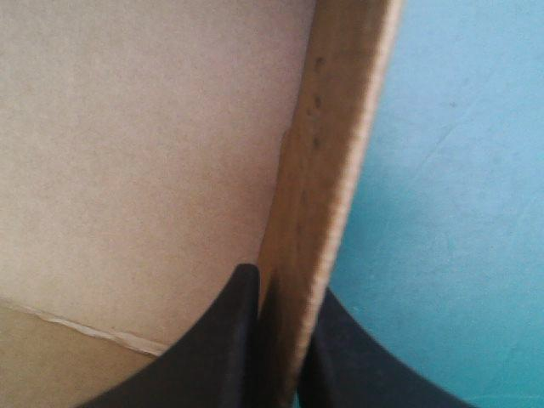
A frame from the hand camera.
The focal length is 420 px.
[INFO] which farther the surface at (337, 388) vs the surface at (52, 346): the surface at (52, 346)
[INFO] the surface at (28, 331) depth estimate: 0.184 m
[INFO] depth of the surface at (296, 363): 0.081 m
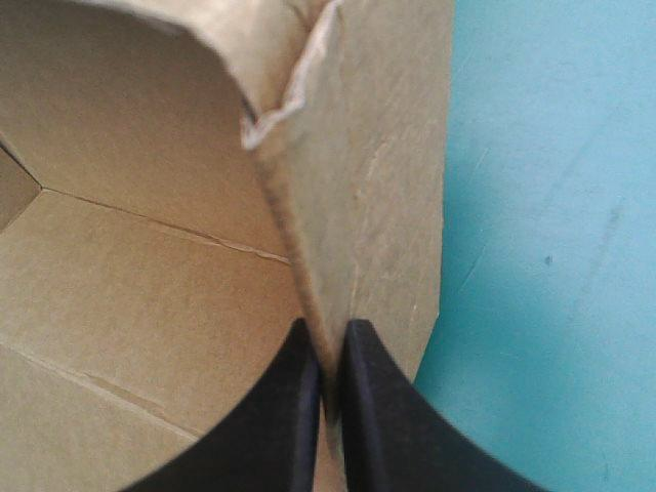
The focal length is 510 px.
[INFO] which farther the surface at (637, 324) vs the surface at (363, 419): the surface at (637, 324)
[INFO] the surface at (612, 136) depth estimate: 0.260 m
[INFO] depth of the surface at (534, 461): 0.252 m
